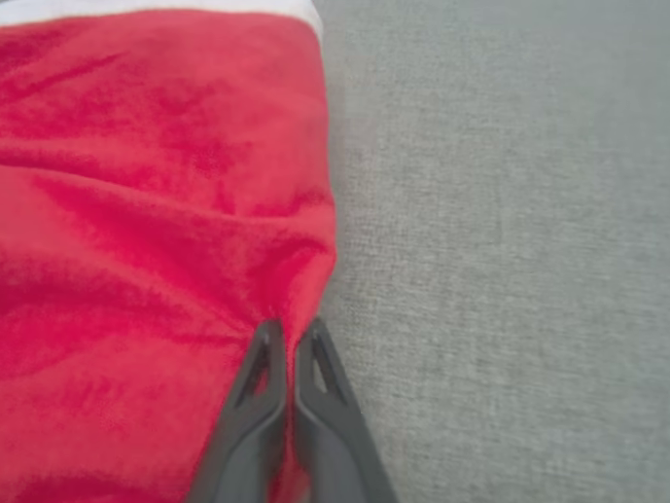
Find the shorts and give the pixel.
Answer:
(30, 240)

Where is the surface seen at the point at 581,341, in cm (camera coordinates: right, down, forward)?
(5.7, 2.1, 11.7)

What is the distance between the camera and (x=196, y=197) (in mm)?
126

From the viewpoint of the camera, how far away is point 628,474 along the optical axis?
3.95 inches

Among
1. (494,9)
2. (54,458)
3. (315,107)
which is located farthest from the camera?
(494,9)

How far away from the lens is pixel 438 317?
121 millimetres

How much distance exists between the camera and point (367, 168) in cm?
15.2

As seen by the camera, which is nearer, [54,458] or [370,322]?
[54,458]

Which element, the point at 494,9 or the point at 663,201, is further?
the point at 494,9

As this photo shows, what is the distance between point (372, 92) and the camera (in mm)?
176

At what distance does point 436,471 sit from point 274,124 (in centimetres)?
9.5

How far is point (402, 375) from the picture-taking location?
0.113 meters

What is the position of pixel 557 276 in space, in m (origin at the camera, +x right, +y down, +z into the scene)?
(0.056, 0.007, 0.128)

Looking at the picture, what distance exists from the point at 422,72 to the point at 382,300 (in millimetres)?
98

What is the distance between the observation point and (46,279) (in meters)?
0.111

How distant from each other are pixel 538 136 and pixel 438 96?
0.117ft

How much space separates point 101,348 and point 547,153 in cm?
13.8

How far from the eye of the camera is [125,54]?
5.60 inches
